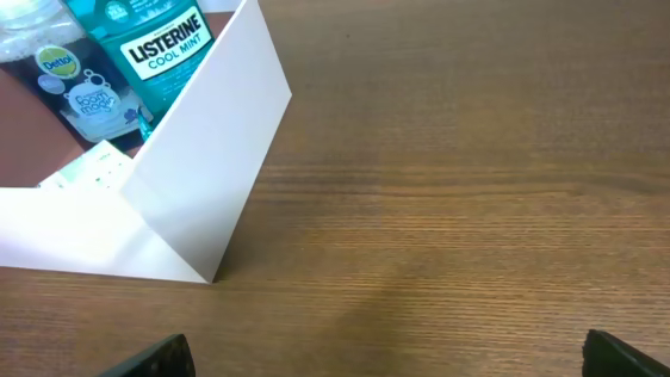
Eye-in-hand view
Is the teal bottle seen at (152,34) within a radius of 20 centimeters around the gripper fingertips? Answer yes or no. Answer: No.
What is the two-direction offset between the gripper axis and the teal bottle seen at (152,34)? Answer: 14.6 centimeters left / 7.4 centimeters up.
